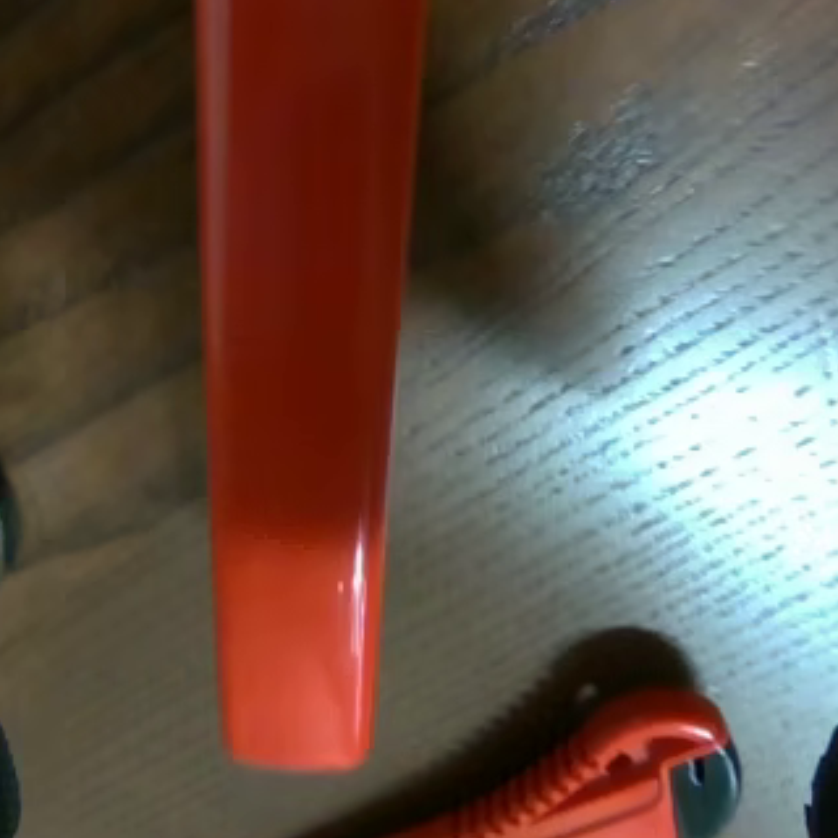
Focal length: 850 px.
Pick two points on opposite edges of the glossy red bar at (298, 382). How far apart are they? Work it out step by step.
Physical size ≈ 1.9 cm
Endpoints: (208, 382), (391, 382)
Apparent size = 391 − 208 = 183 px
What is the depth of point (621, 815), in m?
0.15
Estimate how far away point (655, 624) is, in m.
0.15
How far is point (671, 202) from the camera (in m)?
0.12
